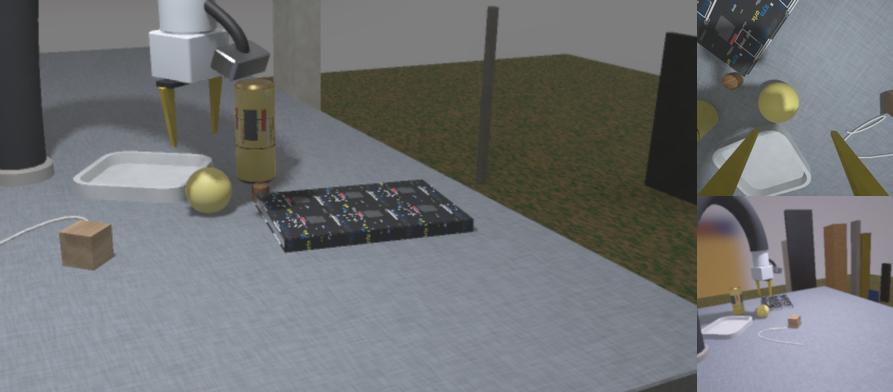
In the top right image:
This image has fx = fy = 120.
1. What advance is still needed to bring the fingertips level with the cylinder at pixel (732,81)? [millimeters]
77 millimeters
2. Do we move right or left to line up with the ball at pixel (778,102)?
Left
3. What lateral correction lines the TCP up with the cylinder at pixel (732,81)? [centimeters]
Left 8.5 centimeters
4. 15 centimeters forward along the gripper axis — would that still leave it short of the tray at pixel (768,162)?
No
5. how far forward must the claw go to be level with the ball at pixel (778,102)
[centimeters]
4.4 centimeters
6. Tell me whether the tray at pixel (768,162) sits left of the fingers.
Yes
